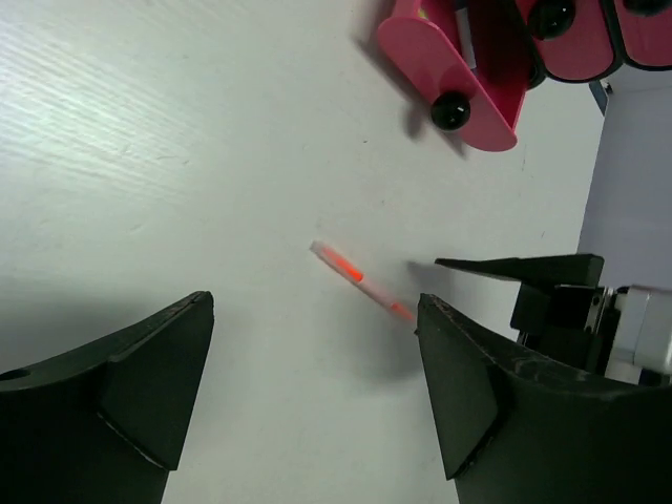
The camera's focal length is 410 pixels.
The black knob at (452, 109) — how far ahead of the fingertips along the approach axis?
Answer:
0.209m
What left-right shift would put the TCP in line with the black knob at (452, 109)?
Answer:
right by 0.100m
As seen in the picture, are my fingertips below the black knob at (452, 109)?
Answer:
yes
